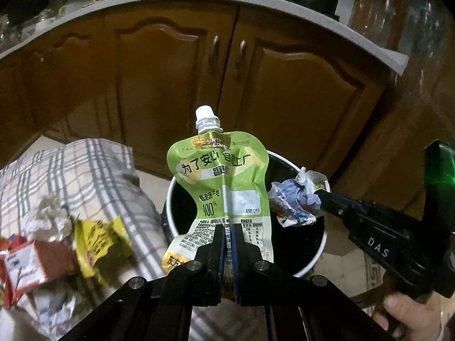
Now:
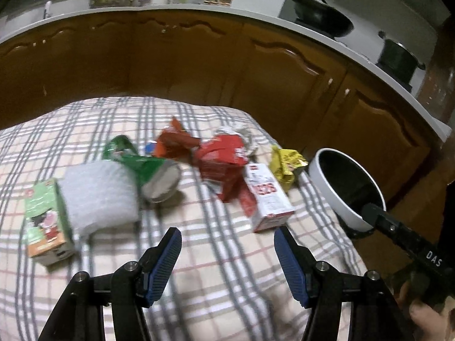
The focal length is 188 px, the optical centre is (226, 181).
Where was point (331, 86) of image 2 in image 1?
[219, 45]
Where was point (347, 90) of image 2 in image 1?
[242, 43]
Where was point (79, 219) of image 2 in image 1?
out of view
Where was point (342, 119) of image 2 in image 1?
[247, 82]
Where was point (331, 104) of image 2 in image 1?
[227, 69]
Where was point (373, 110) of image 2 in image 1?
[288, 57]
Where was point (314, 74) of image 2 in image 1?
[193, 39]
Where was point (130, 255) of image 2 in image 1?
out of view
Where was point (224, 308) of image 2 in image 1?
out of view
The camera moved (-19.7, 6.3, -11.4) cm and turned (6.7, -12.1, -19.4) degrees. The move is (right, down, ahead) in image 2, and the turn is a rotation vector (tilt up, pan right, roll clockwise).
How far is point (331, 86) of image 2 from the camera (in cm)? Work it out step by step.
Match in image 1: (219, 45)
Lens distortion: too large to triangulate
Depth ~ 52.7 cm
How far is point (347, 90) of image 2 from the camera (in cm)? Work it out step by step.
Match in image 1: (242, 43)
Lens distortion: too large to triangulate
Depth ~ 49.9 cm
